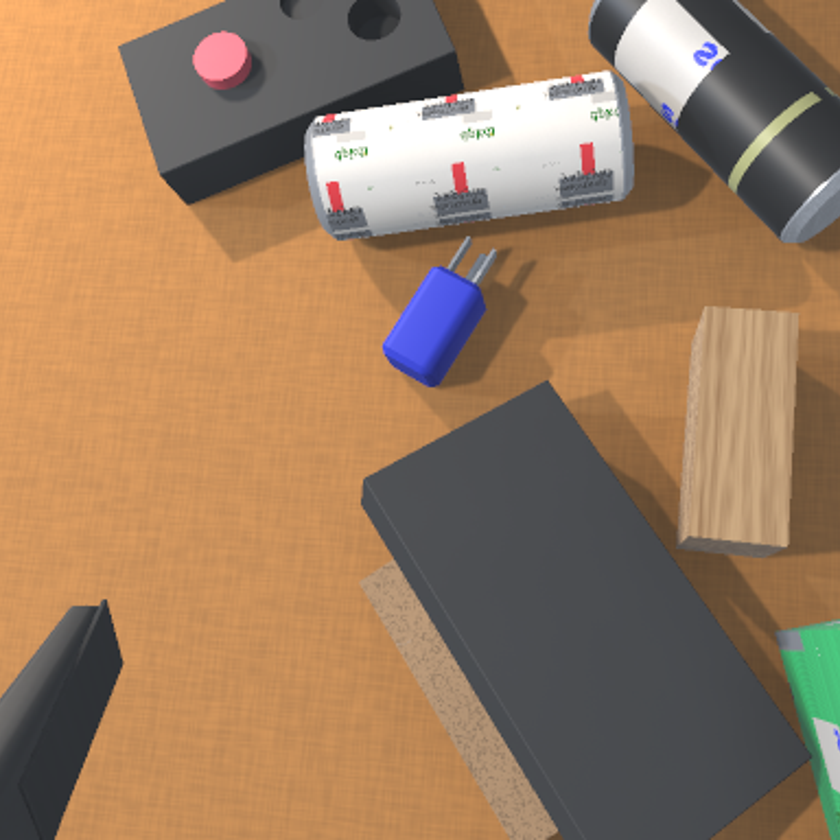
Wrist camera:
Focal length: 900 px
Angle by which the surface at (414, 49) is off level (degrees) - 0°
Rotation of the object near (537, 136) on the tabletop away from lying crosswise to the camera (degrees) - 5°
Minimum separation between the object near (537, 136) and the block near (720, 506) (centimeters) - 6.5 centimeters
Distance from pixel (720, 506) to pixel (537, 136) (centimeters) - 16.2 centimeters
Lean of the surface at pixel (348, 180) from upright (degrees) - 57°
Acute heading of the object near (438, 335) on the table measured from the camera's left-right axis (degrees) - 58°
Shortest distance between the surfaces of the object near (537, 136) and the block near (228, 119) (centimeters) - 0.8 centimeters
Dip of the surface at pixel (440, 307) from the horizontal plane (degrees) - 0°
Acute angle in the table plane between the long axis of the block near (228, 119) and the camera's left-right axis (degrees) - 20°
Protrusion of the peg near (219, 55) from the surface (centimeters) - 0.7 centimeters
